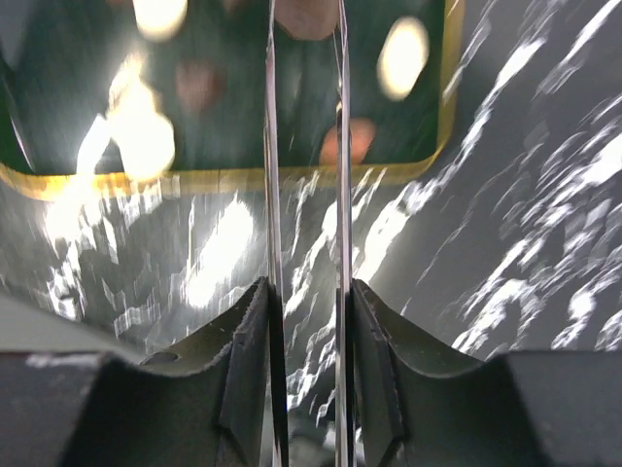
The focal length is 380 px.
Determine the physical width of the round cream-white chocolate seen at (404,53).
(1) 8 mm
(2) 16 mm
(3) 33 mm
3
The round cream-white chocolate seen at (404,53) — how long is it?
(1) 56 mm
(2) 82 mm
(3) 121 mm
1
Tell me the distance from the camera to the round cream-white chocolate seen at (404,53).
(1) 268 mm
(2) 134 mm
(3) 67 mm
1
